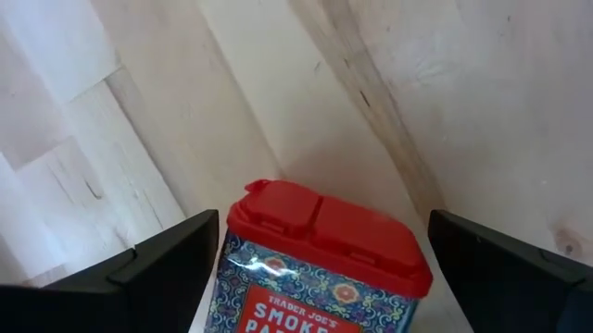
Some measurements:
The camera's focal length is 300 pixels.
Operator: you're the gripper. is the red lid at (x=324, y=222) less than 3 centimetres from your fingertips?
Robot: yep
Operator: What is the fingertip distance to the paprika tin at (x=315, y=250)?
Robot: About 2.5 centimetres straight-line.
